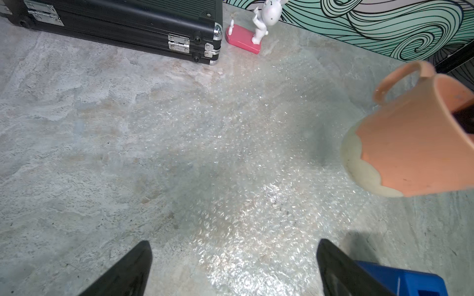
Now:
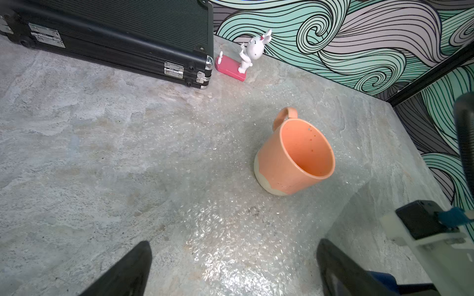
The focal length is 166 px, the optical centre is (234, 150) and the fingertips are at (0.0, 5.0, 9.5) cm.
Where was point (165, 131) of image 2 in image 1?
[172, 113]
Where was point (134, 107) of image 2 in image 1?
[138, 88]
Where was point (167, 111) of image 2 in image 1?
[173, 90]
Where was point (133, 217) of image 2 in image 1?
[141, 204]
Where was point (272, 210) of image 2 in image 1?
[292, 198]
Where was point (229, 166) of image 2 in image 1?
[243, 150]
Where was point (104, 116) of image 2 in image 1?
[108, 98]
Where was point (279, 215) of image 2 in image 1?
[300, 204]
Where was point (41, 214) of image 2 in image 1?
[50, 200]
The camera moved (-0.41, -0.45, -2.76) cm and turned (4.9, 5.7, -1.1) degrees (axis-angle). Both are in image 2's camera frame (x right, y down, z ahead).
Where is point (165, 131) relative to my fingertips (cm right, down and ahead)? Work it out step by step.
Same point in image 1: (172, 113)
Lens distortion: small
With the camera's turn undone = (172, 113) rotated by (-4.9, -5.7, 1.1) degrees = (154, 125)
Shift in x = 154 - 165 = -11 px
Pixels from centre = 154 - 234 = -80 px
Depth = (focal length * move right - pixels from centre * move ahead) / shift = (166 * (-0.41) - (-80) * (-2.76)) / (-11) = (-68.06 - 220.8) / (-11) = -288.86 / (-11) = 26.3 cm
Right of the camera ≈ -10.9 cm
Down from the camera ≈ -2.8 cm
Offset = (right, down, depth) - fingertips = (-10.9, -2.8, 26.3) - (0.0, 5.0, 9.5) = (-10.9, -7.8, 16.8) cm
Between the fingers? no
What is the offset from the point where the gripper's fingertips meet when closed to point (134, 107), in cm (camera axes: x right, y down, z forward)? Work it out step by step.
Same point in image 1: (138, 88)
Lens distortion: small
With the camera's turn undone = (138, 88) rotated by (-4.9, -5.7, 1.1) degrees = (119, 98)
Shift in x = 119 - 134 = -15 px
Pixels from centre = 119 - 234 = -115 px
Depth = (focal length * move right - pixels from centre * move ahead) / shift = (166 * (-0.41) - (-115) * (-2.76)) / (-15) = (-68.06 - 317.4) / (-15) = -385.46 / (-15) = 25.7 cm
Right of the camera ≈ -15.5 cm
Down from the camera ≈ -6.2 cm
Offset = (right, down, depth) - fingertips = (-15.5, -6.2, 25.7) - (0.0, 5.0, 9.5) = (-15.5, -11.2, 16.2) cm
Between the fingers? no
